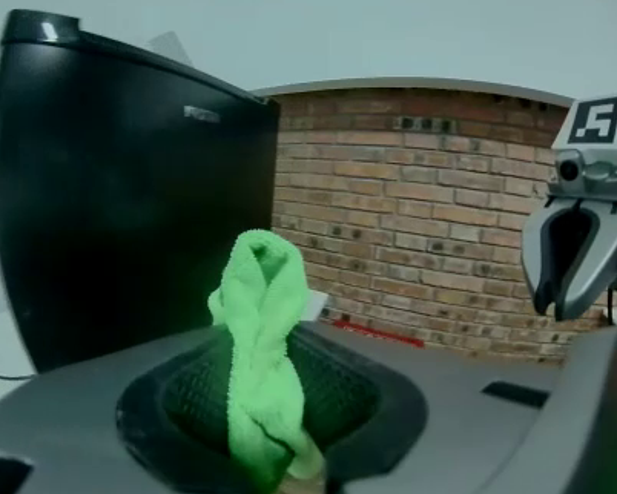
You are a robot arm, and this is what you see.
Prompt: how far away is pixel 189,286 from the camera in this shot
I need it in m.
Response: The camera is 0.27 meters from pixel 189,286.

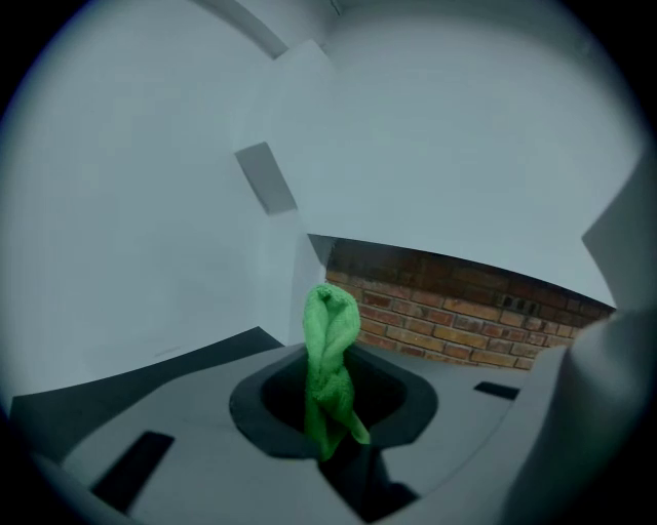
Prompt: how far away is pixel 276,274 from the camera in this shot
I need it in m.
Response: The camera is 0.54 meters from pixel 276,274.

